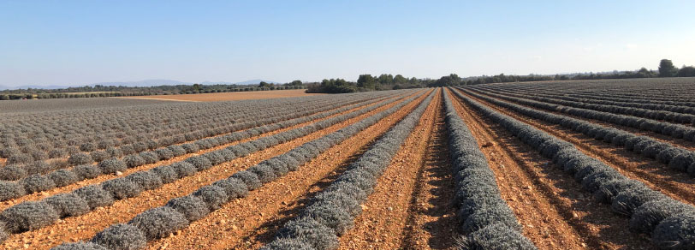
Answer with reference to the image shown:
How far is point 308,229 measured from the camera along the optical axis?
6.84 meters

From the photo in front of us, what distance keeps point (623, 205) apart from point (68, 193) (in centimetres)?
1390

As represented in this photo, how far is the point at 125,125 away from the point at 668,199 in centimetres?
3261

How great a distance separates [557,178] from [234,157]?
12.7m

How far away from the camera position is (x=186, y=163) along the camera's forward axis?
12.6 m

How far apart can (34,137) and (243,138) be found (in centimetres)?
1389

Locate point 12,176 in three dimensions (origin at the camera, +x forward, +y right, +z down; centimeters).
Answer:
(1180, -1184, 183)

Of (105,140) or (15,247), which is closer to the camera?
(15,247)

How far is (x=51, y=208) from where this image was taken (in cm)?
812

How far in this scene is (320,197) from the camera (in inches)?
345

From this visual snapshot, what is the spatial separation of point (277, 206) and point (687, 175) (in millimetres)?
12594

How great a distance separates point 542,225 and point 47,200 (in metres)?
12.0

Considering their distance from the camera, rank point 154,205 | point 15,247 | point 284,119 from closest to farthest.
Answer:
1. point 15,247
2. point 154,205
3. point 284,119

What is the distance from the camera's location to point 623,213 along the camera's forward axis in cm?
763

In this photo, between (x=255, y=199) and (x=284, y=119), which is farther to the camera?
(x=284, y=119)

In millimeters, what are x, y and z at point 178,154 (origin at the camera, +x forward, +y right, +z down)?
(15992, -8092, 1414)

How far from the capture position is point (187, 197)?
8.76m

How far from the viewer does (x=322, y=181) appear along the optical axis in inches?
455

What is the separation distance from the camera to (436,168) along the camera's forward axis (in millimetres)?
12750

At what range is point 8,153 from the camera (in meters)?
16.2

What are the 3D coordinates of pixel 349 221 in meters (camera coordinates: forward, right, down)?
(7.70, 0.05, 2.22)

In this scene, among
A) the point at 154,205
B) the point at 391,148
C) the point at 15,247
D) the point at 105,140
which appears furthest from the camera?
the point at 105,140

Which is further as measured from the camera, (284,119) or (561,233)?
(284,119)
